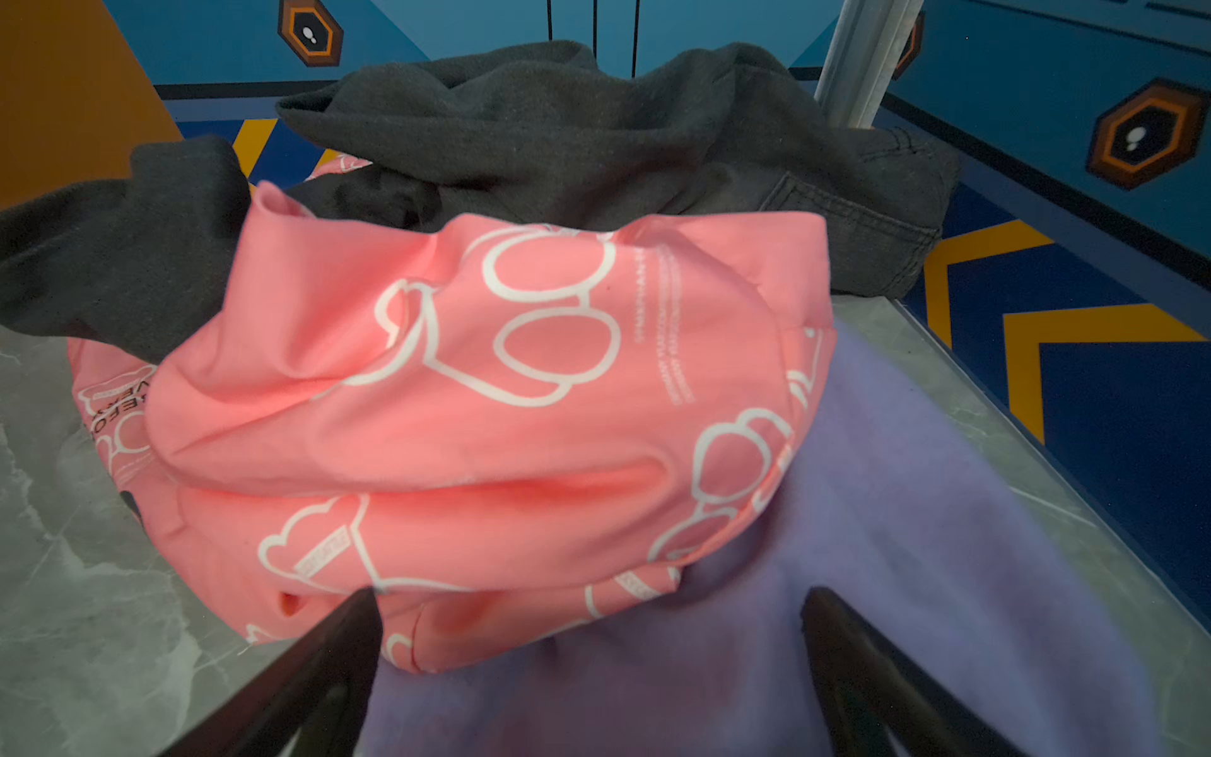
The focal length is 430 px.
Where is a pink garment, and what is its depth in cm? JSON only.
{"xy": [489, 416], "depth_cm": 8.4}
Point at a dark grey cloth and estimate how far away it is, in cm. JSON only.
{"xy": [511, 135], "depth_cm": 15.1}
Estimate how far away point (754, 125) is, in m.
0.224
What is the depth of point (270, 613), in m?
0.113
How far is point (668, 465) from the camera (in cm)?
8.1
